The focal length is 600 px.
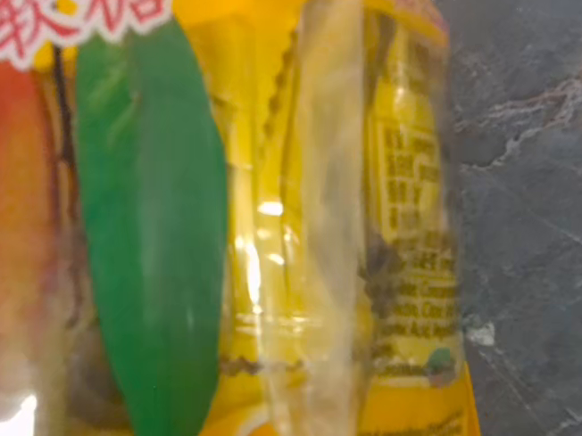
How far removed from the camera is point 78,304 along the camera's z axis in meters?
0.087

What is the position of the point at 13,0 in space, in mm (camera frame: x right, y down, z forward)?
(-41, -30, 92)

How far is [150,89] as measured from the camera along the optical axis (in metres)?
0.086

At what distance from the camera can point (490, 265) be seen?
0.128 m

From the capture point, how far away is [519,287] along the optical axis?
0.126 meters

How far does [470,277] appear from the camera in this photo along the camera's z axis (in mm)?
129

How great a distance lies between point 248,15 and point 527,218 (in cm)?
7.5

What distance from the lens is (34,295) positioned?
8.8 cm

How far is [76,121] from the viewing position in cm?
8.8

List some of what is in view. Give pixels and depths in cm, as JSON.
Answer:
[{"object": "yellow-orange packet", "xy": [3, 289], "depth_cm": 8.9}]

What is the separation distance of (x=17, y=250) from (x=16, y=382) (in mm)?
18

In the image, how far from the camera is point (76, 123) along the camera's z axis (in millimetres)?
88

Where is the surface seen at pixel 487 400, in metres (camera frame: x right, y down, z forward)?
(0.042, 0.036, 0.126)
